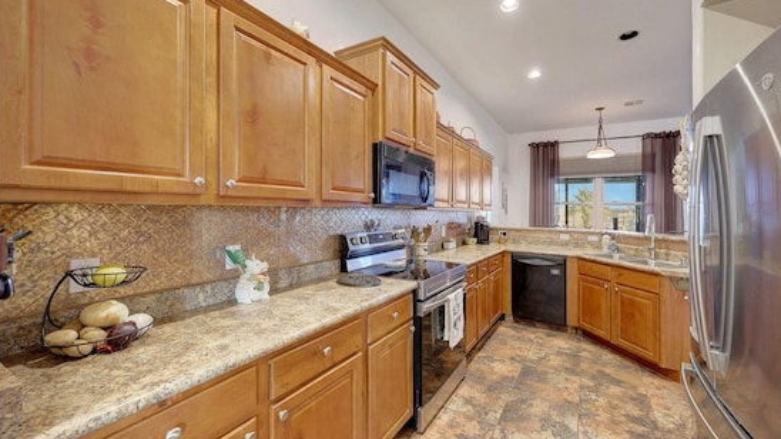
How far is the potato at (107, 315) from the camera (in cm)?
94.5
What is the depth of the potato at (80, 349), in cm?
85.4
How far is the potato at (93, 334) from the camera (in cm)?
89.6
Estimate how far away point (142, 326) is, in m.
1.007
